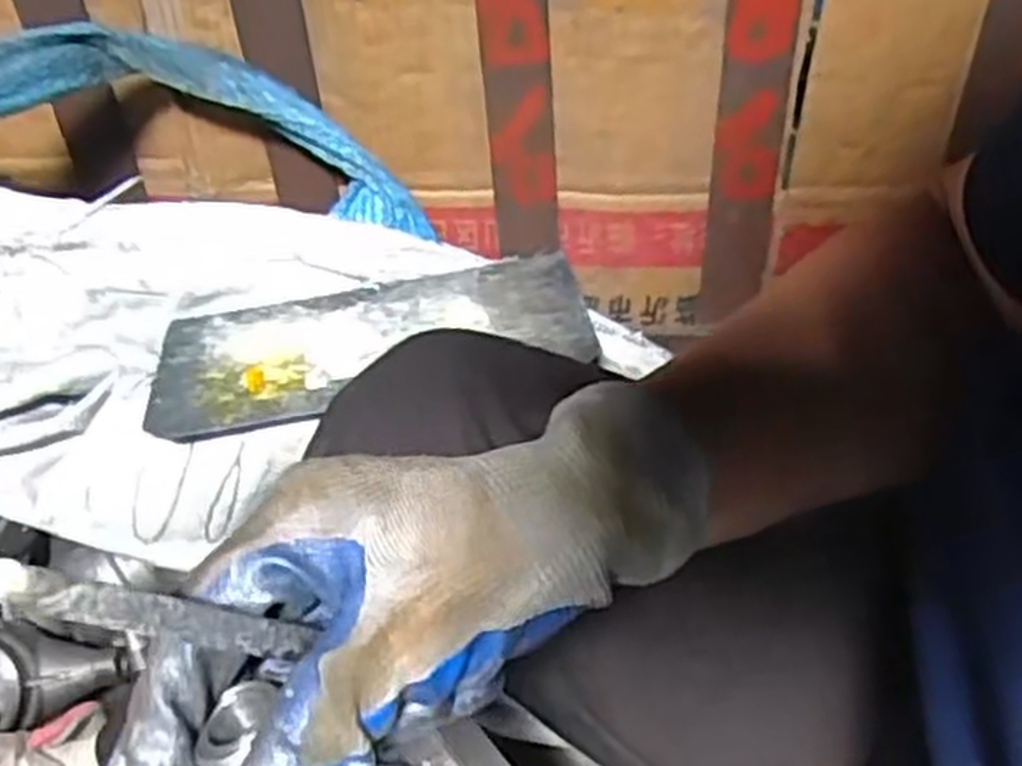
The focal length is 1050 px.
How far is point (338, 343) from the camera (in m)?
0.58
